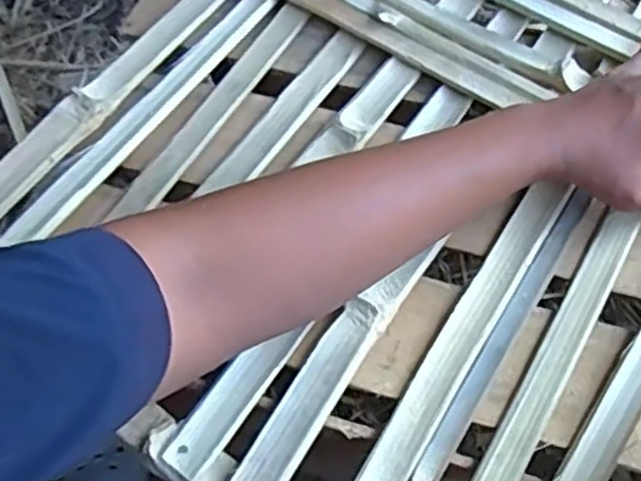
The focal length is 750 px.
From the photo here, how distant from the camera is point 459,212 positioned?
0.473 meters

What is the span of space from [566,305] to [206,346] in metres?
0.241

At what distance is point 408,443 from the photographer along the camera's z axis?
472mm

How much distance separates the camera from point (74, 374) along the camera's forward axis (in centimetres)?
33.9

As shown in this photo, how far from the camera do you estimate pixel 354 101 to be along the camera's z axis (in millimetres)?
599

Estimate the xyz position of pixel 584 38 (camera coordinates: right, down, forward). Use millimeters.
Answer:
(214, -162, 578)

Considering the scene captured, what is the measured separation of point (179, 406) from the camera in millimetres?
514

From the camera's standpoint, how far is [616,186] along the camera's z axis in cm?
46.9

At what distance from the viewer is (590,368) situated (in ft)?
1.571

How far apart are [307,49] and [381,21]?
0.066 metres

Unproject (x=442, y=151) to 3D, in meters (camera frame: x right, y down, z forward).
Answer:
(0.079, -0.055, 0.465)

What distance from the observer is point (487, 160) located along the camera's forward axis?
0.463m

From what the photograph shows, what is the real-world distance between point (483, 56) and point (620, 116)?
0.156 m

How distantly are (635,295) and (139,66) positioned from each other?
0.425 meters

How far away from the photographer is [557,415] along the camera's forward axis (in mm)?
467

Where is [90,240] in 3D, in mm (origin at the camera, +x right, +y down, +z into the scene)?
(-104, 1, 387)

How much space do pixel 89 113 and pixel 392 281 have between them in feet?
0.909
